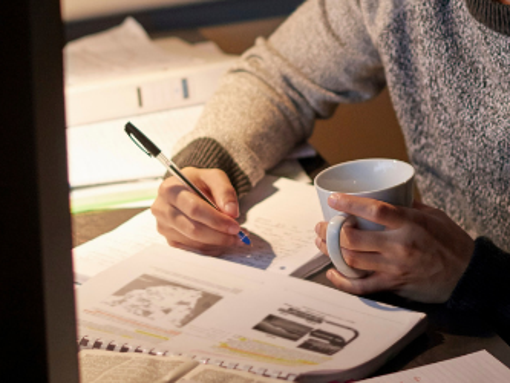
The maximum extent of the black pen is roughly 5.5 inches.
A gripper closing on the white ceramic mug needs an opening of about 3.3 inches.
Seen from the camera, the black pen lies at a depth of 32.2 inches.
